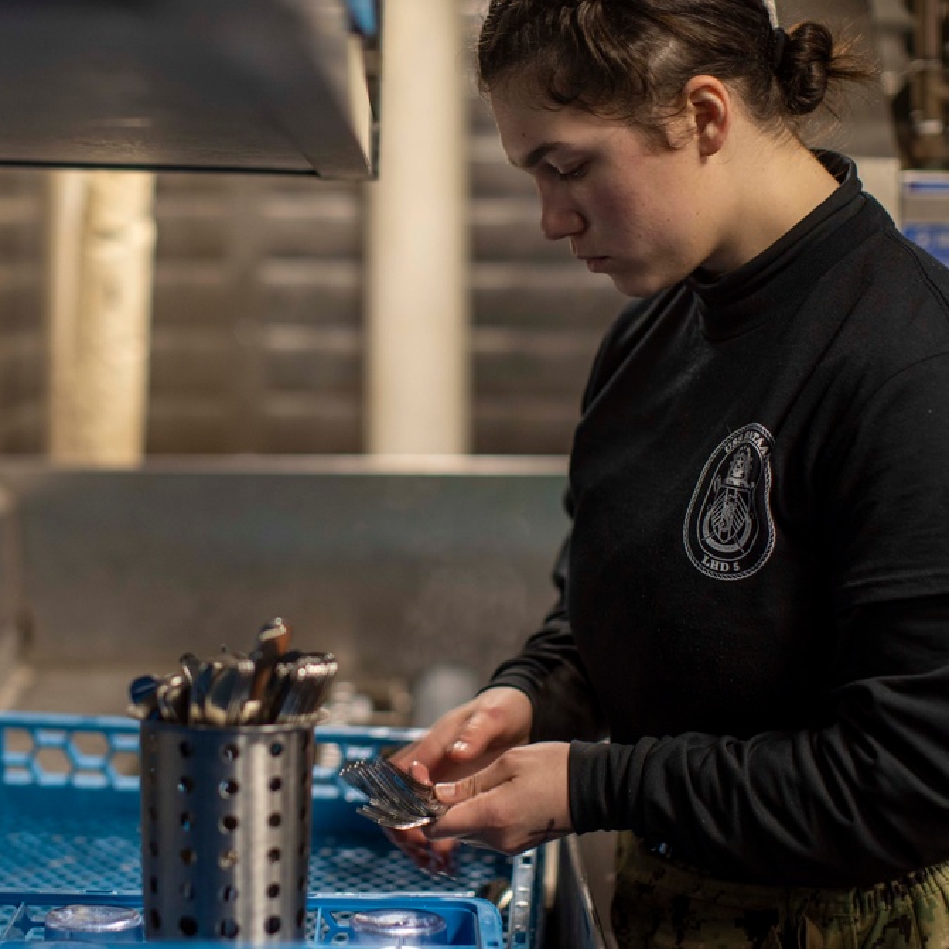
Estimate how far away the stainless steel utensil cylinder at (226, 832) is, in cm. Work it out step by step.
Edge pixels: (232, 726), (232, 941)
True size ≈ 11.3 cm
Size in the image = 941 − 726 = 215 px
Focal length ≈ 1360 px
Distance from the camera = focal length × true size ÷ size in the image = 1360 × 11.3 ÷ 215 = 71.5 cm
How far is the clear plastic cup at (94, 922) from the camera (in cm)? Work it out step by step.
Edge pixels: (44, 921), (142, 923)
True size ≈ 5.9 cm
Size in the image = √((142 − 44)² + (923 − 921)²) = 98 px
Distance from the camera = focal length × true size ÷ size in the image = 1360 × 5.9 ÷ 98 = 81.9 cm
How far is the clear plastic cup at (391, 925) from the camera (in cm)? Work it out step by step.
Edge pixels: (350, 927), (446, 927)
True size ≈ 5.9 cm
Size in the image = 446 − 350 = 96 px
Distance from the camera = focal length × true size ÷ size in the image = 1360 × 5.9 ÷ 96 = 83.6 cm
